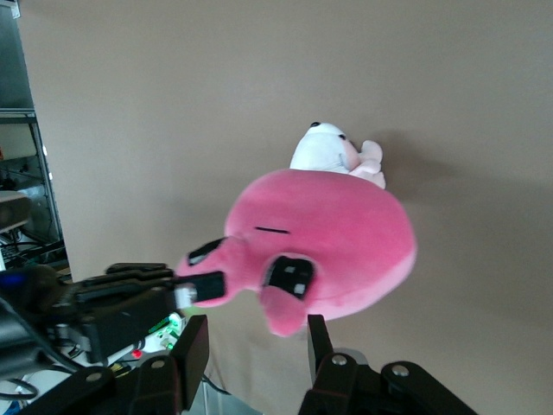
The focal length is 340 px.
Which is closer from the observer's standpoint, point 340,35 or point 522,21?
point 522,21

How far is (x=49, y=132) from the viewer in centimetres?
127.2

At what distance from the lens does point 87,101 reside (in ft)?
3.492

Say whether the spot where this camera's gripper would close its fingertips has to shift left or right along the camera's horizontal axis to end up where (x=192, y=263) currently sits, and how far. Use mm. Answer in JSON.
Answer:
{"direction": "left", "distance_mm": 54}

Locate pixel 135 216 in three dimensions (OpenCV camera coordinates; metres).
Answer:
(-0.459, 0.025, 1.068)

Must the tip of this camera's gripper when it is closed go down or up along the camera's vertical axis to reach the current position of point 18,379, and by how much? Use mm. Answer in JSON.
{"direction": "down", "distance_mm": 52}

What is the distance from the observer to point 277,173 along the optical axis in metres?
0.293

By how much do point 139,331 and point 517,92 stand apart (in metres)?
0.530

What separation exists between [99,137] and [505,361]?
1.191 meters

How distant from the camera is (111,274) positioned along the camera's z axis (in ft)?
0.813

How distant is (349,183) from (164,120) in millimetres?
732

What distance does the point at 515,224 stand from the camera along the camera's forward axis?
48.7cm

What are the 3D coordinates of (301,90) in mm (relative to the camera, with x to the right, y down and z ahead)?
(42, -223, 629)

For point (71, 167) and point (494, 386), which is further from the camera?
point (71, 167)

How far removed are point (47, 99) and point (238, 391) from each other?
1213mm

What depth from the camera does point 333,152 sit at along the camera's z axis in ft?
1.500

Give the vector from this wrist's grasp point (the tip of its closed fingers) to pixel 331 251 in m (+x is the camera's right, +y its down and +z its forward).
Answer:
(0.047, -0.031, 0.065)

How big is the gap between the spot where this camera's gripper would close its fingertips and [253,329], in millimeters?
758

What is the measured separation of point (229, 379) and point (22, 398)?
0.842 meters

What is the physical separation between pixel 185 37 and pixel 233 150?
0.285 m

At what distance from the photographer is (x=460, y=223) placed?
52.9 cm

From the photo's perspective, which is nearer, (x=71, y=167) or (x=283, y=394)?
(x=283, y=394)

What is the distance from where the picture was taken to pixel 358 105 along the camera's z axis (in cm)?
57.6

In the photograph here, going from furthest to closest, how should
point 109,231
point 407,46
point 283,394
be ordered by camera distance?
point 109,231
point 283,394
point 407,46

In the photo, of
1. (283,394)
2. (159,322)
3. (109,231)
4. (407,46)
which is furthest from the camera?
(109,231)

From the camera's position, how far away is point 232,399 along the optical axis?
1.012 m

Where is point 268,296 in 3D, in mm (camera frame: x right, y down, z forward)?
(-6, 53, 203)
